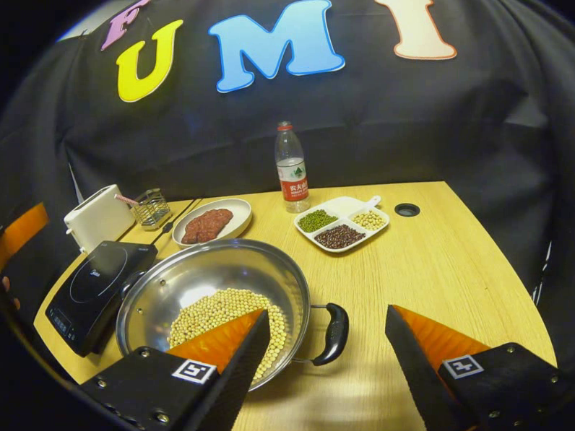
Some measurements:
Estimate depth: pixel (180, 255). -> 0.345 m.
What's the spatial distance between pixel (443, 154) and pixel (180, 255)? -> 0.637 m.
Is pixel (136, 229) or pixel (380, 364) the nearer one? -> Pixel (380, 364).
Pixel (404, 167) is how far from the camera? -> 0.536 m.
